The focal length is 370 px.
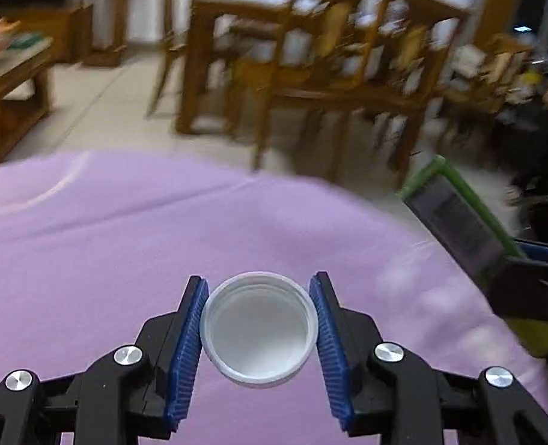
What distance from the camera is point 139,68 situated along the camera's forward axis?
9.067 feet

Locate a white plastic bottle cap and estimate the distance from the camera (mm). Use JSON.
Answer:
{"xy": [260, 329], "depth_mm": 101}

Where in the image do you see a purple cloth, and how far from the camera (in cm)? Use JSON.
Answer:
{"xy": [27, 275], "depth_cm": 20.1}

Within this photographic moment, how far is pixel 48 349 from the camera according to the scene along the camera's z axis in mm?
169

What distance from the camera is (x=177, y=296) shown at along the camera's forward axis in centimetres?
22.2

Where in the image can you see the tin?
(454, 209)

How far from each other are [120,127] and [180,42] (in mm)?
600

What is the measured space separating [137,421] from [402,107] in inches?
75.13

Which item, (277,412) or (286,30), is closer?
(277,412)

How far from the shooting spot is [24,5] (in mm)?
2295

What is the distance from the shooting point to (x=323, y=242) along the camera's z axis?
0.29 metres

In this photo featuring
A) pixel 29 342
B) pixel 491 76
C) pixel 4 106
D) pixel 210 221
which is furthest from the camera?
pixel 491 76

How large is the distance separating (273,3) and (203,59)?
459 mm

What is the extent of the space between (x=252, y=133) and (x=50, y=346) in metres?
2.10

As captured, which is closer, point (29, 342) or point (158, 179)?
point (29, 342)

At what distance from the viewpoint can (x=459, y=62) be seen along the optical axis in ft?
9.48

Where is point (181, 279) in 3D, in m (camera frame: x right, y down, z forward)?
(-0.059, 0.037, 0.233)

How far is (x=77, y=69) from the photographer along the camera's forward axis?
2591 mm

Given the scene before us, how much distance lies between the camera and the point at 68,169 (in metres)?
0.29

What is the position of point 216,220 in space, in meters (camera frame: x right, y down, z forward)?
(-0.044, -0.001, 0.284)
